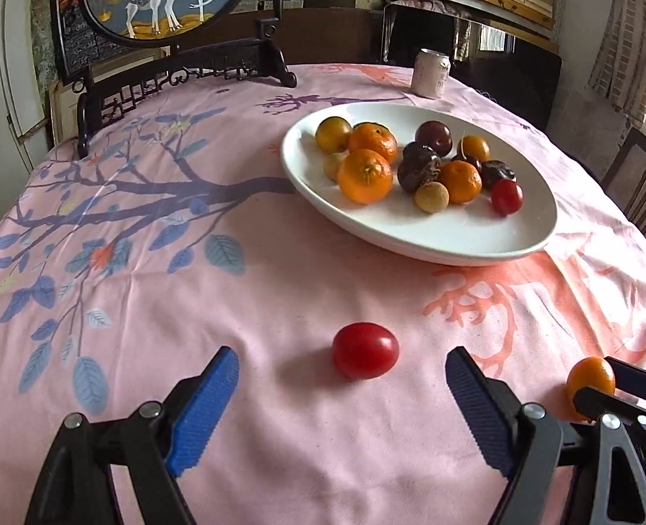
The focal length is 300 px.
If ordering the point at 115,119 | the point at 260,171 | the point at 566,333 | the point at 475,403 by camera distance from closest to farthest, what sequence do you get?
the point at 475,403
the point at 566,333
the point at 260,171
the point at 115,119

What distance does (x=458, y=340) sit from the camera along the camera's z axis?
16.1cm

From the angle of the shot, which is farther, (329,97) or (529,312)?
(329,97)

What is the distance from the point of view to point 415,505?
10.0cm

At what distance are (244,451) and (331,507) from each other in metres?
0.048

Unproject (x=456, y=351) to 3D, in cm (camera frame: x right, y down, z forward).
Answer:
(5.0, 3.4, 10.3)

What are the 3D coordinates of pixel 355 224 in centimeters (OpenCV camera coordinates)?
(1.9, -2.2, 17.2)

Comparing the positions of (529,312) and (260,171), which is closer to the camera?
(529,312)

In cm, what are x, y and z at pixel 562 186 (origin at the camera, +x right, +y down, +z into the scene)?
(30.2, -10.0, 28.4)

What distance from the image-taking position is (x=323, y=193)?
22.7 centimetres

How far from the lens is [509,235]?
21.2 centimetres

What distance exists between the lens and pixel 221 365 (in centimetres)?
10.2

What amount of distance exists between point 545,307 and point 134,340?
0.278 m

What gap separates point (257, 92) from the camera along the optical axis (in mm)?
433

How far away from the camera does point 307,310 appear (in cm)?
17.3

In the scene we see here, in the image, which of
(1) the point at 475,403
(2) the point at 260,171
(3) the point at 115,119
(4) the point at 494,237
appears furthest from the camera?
(3) the point at 115,119

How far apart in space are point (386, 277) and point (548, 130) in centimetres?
167.0

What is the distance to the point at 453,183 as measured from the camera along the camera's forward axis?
22.3cm

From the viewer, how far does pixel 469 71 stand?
73.30 inches

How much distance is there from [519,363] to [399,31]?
3.471 metres

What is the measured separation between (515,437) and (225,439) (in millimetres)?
123

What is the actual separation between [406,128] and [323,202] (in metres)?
0.206

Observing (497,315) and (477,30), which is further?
(477,30)
